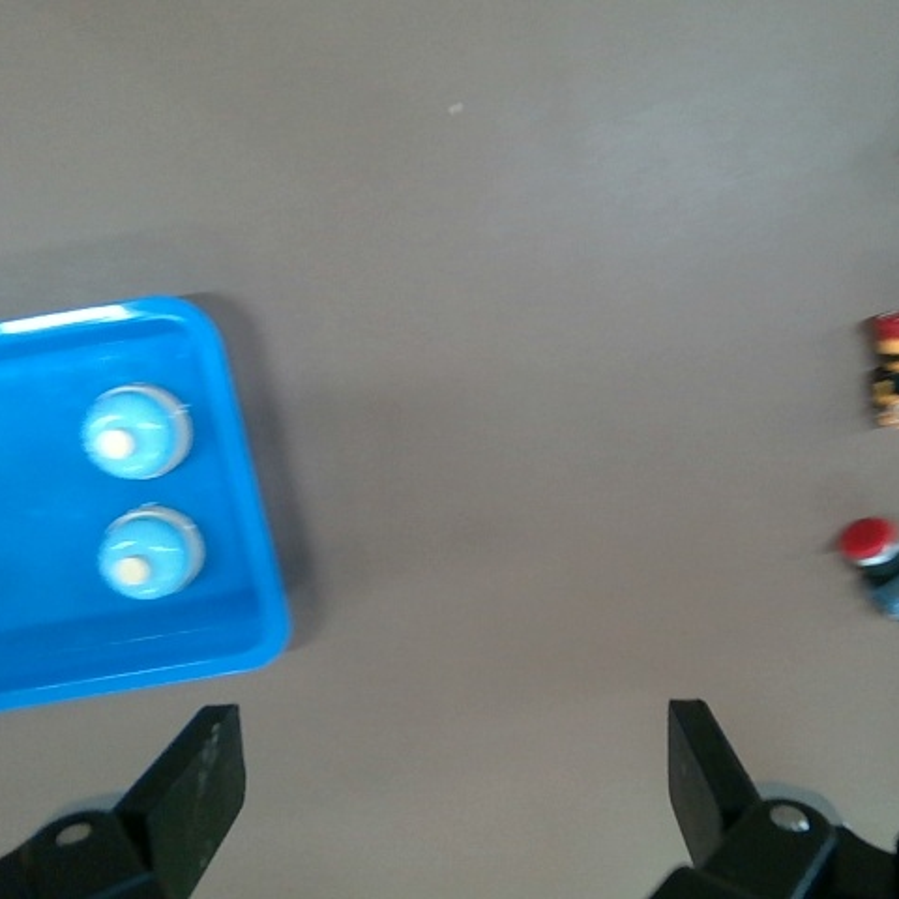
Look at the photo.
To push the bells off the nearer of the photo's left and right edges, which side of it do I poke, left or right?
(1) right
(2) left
(1) right
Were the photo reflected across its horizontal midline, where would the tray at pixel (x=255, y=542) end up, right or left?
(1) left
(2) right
(1) left
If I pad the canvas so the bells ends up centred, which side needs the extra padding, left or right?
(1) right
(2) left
(2) left
